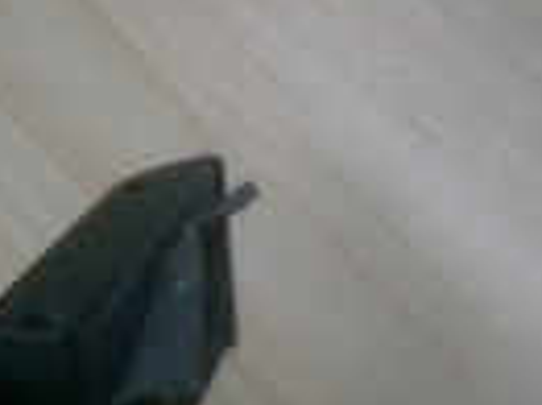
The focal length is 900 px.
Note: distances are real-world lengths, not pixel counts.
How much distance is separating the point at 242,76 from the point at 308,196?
0.02 m

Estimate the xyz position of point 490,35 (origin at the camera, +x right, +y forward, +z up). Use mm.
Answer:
(36, 142, 27)

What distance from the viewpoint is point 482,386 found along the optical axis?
4.80 inches

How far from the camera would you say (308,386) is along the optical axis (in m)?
0.13

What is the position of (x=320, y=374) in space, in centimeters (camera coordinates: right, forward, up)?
(0.7, 12.7, -2.4)

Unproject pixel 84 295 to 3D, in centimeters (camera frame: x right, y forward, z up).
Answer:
(-1.4, 7.3, -0.7)

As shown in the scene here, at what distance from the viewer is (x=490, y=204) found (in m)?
0.13

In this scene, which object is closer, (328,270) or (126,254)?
(126,254)

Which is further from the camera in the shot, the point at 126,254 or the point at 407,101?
the point at 407,101

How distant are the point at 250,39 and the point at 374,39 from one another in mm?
20

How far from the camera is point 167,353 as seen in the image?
8.4 centimetres

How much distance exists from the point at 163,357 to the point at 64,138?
0.245ft

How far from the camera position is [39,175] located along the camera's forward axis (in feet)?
0.49

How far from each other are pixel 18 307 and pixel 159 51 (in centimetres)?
8.7

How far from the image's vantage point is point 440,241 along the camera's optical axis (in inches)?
5.14

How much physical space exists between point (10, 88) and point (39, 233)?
0.03 meters

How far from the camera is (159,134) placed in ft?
0.48

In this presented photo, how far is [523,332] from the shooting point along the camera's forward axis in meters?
0.12

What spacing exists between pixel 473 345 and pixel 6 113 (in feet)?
0.27

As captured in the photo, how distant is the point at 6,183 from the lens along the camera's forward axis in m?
0.15
